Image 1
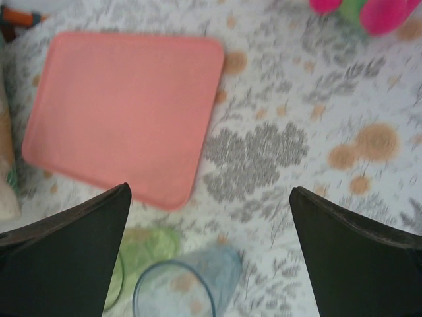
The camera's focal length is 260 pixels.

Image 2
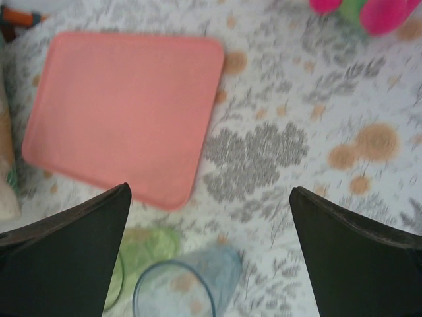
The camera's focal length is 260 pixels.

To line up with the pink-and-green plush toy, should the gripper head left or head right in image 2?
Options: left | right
right
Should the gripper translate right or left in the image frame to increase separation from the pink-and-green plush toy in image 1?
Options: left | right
left
